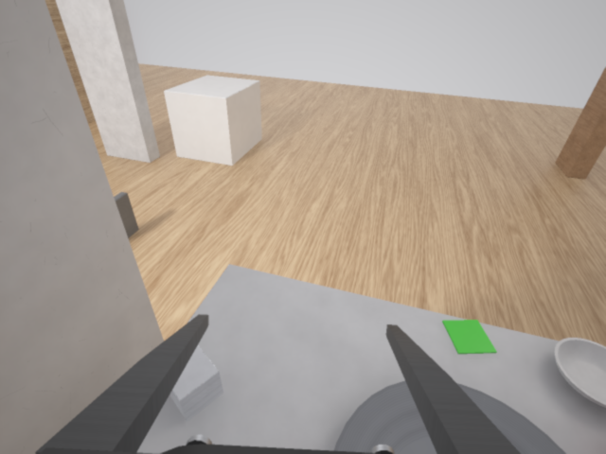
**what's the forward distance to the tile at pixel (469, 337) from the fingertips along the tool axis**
244 millimetres.

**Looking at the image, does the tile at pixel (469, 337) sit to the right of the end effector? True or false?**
True.

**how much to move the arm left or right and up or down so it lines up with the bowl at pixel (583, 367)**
Right 321 millimetres and down 162 millimetres.

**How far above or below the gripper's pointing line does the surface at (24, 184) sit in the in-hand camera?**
Up 43 millimetres.

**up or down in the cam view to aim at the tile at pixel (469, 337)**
Down.

